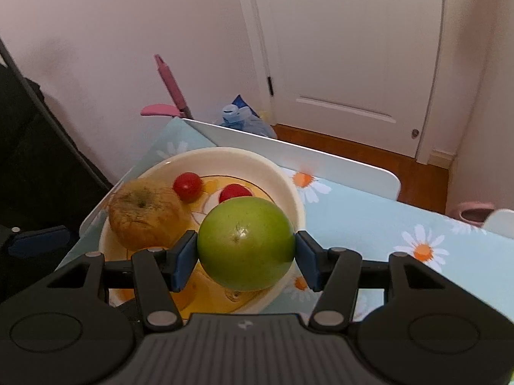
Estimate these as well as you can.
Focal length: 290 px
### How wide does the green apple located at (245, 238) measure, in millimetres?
Roughly 44 millimetres.

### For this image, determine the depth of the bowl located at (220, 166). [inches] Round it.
The camera is 12 inches from the bowl located at (220, 166).

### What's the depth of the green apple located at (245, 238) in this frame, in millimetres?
118 millimetres or so.

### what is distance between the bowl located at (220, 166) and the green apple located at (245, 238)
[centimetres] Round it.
My estimate is 20 centimetres.

